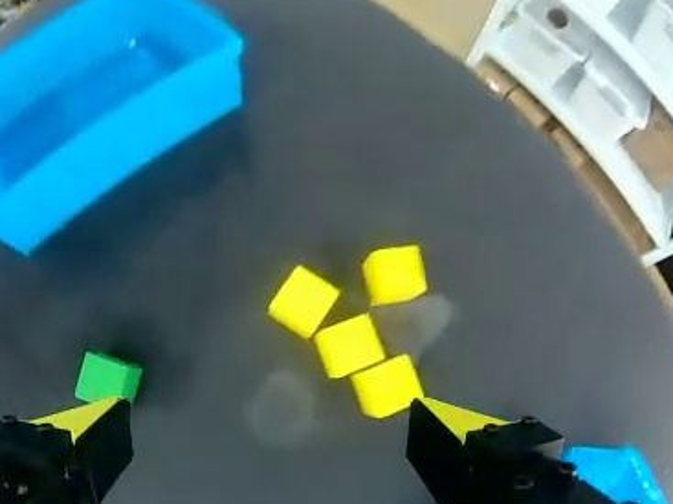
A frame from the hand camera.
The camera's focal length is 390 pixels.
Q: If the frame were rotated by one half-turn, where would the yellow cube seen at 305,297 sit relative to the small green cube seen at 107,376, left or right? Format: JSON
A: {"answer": "left"}
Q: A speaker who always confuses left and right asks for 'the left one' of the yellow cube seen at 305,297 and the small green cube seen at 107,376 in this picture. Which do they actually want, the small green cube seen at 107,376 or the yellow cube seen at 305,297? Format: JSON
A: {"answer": "the yellow cube"}
